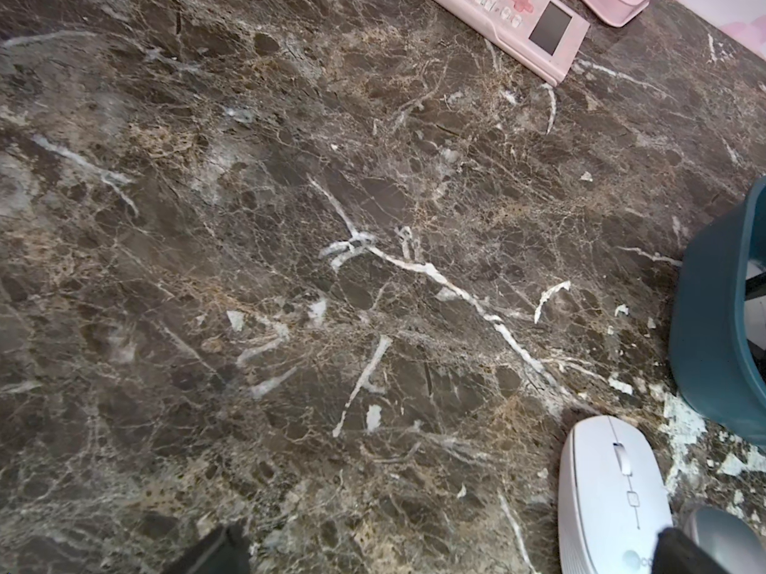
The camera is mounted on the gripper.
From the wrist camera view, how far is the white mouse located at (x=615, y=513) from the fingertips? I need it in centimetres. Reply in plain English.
I estimate 15.0 centimetres.

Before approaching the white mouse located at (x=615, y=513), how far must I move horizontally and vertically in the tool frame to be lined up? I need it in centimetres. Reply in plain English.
It's 8.6 centimetres right and 9.2 centimetres down in the gripper's frame.

